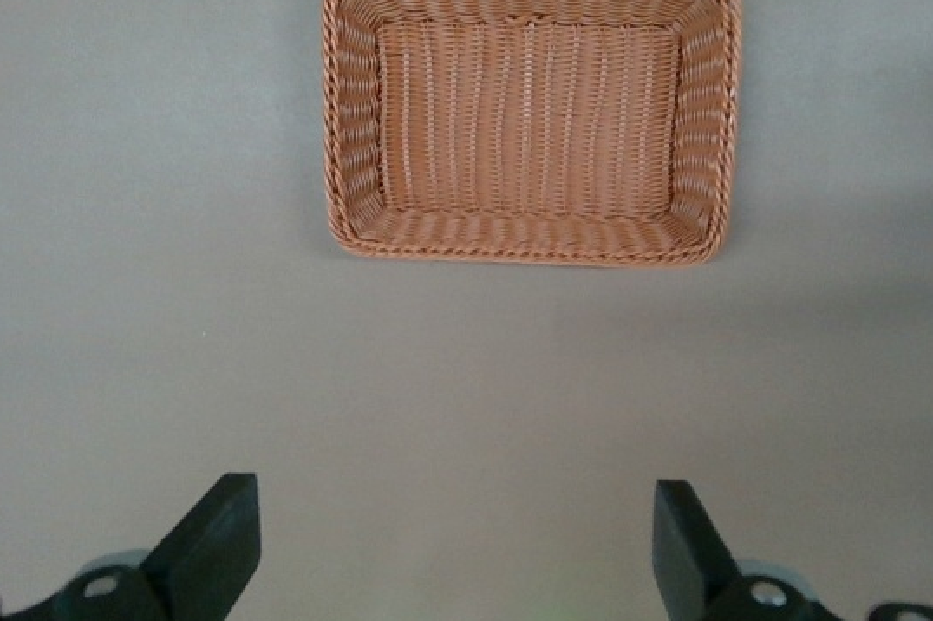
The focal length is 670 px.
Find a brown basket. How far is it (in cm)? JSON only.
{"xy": [526, 111], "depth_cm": 62.0}
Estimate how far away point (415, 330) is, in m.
0.659
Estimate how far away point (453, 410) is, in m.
0.672
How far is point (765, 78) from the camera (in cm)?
61.5
